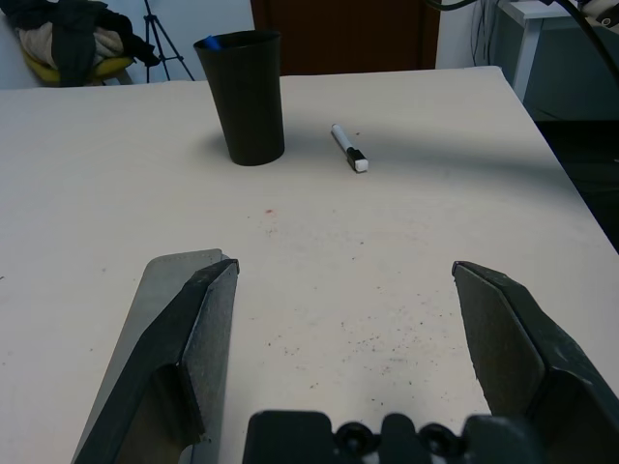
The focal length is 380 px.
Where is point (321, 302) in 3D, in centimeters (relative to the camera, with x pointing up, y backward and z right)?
(-4.2, -23.1, 0.7)

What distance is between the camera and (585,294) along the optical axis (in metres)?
0.212

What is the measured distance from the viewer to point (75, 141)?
1.652 feet

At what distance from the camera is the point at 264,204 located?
329mm

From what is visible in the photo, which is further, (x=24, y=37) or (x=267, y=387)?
(x=24, y=37)

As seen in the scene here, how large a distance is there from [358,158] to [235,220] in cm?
13.0

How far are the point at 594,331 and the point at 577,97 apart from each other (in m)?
1.815

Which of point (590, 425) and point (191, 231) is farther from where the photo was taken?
point (191, 231)

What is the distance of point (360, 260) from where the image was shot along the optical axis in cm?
25.8

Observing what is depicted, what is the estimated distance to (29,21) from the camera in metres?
1.324

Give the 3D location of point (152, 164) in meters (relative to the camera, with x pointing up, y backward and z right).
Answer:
(0.075, -0.419, -0.175)

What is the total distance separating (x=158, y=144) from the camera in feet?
1.523

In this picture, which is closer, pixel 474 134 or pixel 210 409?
pixel 210 409

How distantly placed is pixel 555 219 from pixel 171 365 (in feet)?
0.930

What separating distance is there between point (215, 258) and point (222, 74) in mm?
182

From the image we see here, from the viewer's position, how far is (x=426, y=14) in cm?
154.8

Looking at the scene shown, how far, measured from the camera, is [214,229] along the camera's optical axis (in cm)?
30.6

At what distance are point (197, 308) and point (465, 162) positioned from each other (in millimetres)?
320

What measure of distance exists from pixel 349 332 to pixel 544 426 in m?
0.140

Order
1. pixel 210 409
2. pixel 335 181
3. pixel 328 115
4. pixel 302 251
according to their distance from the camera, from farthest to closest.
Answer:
pixel 328 115 → pixel 335 181 → pixel 302 251 → pixel 210 409

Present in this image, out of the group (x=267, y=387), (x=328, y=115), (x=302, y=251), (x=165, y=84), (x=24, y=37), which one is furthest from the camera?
(x=24, y=37)

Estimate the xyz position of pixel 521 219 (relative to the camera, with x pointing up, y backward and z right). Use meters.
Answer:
(0.009, -0.273, 0.153)

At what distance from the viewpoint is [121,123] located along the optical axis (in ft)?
1.792
